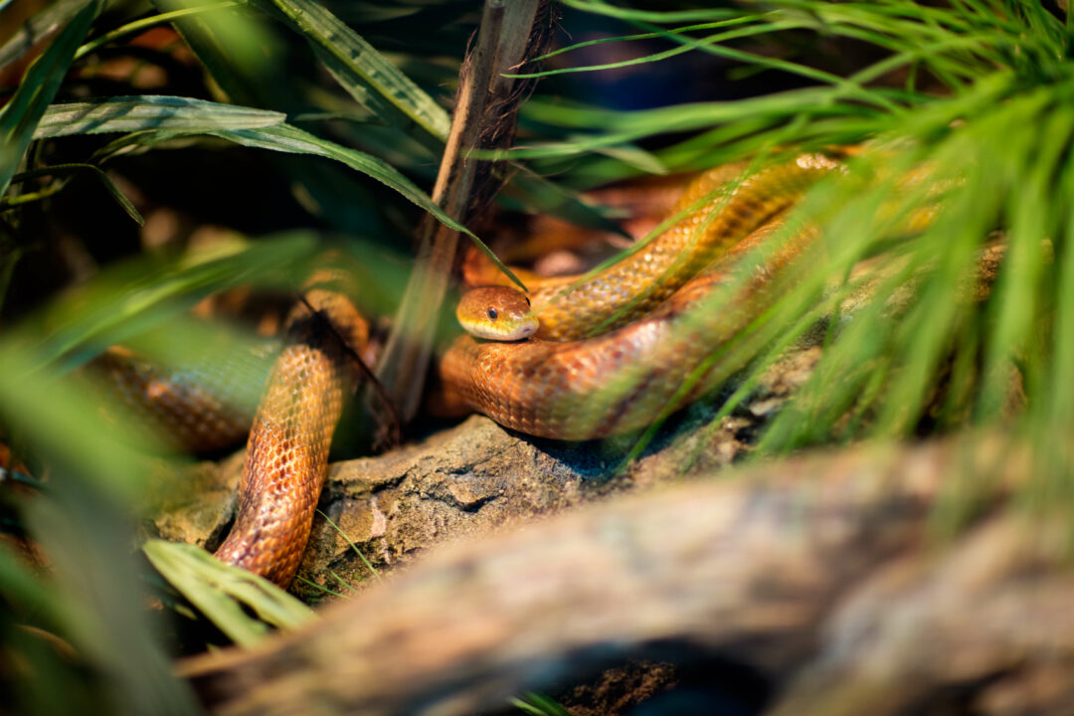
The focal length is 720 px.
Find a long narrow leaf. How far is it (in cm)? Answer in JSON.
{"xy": [149, 115], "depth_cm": 30.0}
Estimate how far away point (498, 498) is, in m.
0.334
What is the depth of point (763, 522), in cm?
19.7
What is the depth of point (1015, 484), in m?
0.191
